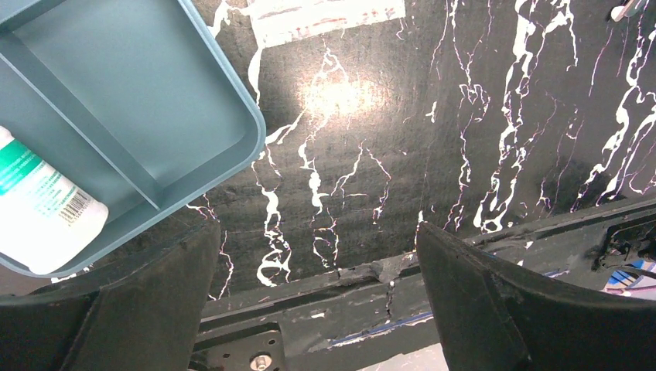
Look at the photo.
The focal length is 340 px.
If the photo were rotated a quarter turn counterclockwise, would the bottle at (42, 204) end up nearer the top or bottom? bottom
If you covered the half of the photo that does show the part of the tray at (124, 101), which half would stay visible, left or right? right
